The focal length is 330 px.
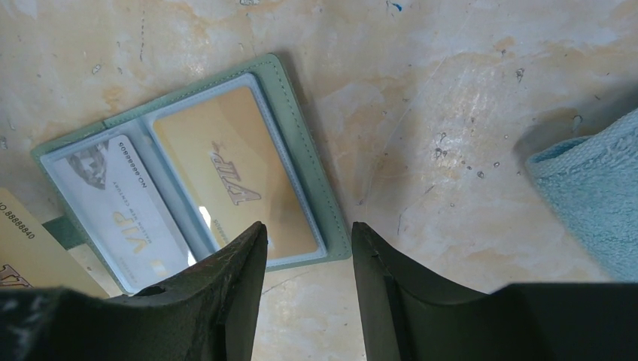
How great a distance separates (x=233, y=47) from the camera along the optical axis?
14.0 centimetres

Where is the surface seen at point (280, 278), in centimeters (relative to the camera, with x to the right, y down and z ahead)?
(-2.3, 5.5, 18.8)

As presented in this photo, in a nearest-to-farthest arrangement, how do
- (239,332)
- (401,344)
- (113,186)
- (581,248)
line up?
(401,344) → (239,332) → (581,248) → (113,186)

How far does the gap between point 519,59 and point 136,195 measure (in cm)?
18.6

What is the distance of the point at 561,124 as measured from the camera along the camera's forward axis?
0.13 metres

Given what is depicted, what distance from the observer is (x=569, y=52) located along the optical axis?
0.385 feet

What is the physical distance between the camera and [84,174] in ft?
0.56

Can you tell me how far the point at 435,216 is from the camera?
0.15 metres

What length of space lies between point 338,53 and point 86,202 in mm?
158

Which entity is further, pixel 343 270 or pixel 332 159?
pixel 343 270

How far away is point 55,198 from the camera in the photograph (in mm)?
196

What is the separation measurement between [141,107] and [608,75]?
198 millimetres

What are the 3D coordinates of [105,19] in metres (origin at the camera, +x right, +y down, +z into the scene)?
(-0.097, -0.074, 0.145)

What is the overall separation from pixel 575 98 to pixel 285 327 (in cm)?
19.0

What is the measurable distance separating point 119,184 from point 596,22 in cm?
21.7

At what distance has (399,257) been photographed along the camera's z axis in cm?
9.9

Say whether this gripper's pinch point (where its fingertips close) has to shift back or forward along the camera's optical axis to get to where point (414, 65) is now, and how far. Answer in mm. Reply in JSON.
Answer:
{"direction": "back", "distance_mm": 20}

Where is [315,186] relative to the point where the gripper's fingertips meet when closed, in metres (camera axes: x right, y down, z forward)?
(0.002, -0.019, 0.007)

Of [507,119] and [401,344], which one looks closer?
[401,344]

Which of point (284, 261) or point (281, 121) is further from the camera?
point (284, 261)

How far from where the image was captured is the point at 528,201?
0.466 feet

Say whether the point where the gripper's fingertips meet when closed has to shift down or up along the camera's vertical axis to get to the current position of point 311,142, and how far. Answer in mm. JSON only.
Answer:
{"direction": "up", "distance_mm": 39}

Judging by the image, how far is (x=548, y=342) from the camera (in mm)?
31

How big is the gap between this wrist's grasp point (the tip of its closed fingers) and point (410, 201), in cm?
4.8

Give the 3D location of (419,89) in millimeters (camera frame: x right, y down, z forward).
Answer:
(41, -38, 132)

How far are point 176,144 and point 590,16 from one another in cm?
17.5

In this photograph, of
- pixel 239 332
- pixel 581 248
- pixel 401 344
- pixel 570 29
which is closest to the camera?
pixel 401 344
